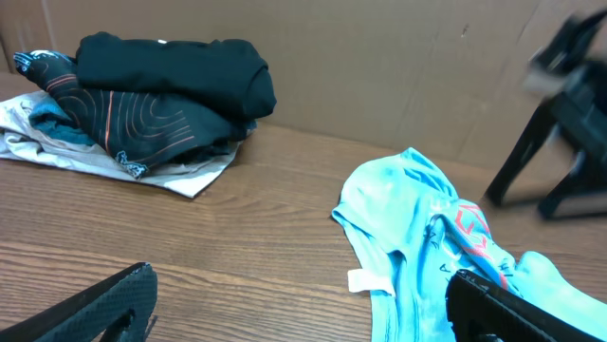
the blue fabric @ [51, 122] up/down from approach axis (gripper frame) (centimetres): down by 3.0
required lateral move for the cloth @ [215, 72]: left
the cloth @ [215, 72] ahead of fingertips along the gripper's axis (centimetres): 32.9
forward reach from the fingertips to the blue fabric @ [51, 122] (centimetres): 26.7
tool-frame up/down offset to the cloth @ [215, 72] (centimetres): up by 1.4
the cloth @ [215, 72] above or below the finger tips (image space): above
